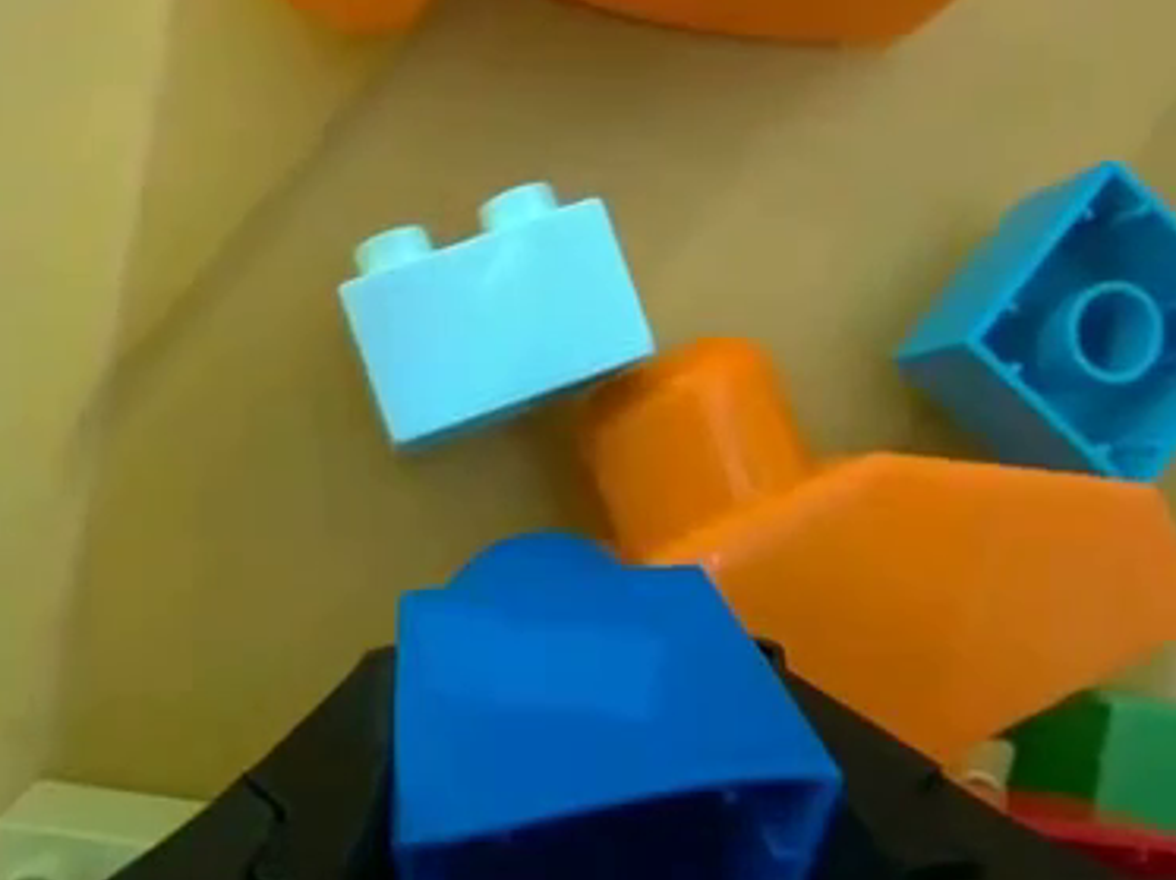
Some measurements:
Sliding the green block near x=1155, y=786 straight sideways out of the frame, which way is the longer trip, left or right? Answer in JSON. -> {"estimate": "left"}
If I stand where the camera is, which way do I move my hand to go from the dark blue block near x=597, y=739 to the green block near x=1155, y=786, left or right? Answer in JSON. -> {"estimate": "right"}
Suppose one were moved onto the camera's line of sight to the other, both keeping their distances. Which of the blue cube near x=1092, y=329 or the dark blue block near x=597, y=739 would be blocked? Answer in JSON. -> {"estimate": "the blue cube"}
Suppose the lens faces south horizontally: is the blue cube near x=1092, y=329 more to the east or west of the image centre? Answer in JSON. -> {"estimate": "west"}
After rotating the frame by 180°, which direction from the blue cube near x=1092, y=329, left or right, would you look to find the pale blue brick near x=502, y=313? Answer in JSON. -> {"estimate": "right"}
